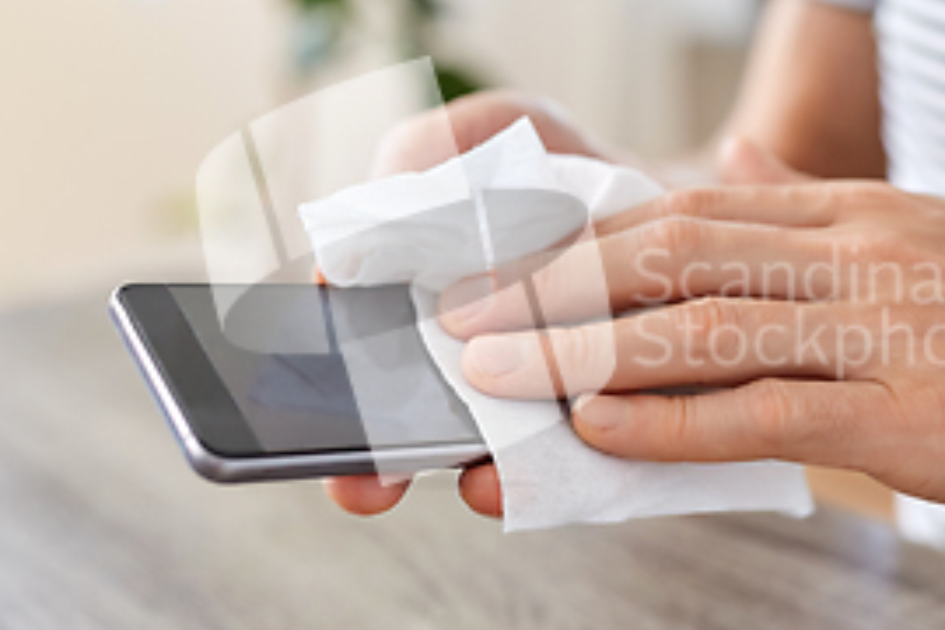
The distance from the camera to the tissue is 47cm.
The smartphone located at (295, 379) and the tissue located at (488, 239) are 6cm apart.
